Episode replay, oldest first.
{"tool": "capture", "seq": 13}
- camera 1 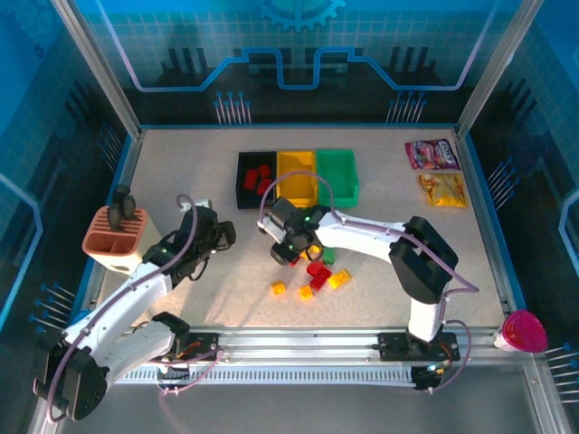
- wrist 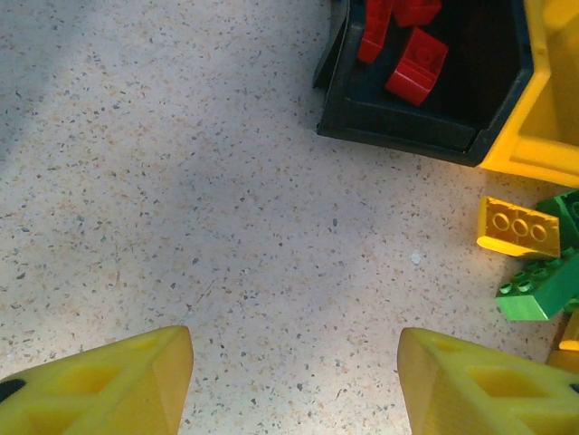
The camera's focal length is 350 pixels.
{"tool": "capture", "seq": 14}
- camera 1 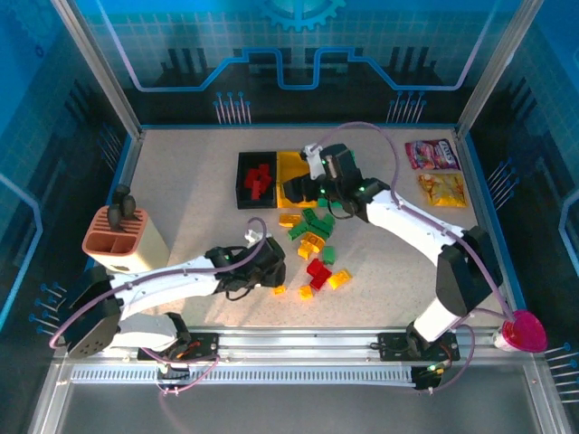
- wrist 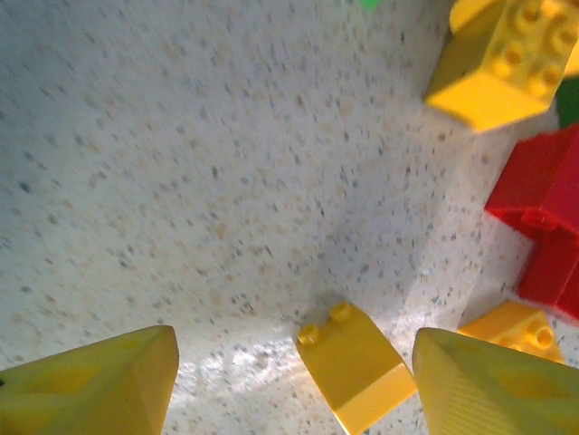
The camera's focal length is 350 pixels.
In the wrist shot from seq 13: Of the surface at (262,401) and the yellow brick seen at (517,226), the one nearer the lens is the surface at (262,401).
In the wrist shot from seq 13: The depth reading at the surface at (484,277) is 0.257 m.
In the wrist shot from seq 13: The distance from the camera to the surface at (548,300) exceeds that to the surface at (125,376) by 0.162 m.
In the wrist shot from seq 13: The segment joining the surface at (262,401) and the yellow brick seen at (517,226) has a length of 0.213 m.
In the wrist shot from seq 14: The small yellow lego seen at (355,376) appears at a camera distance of 0.128 m.
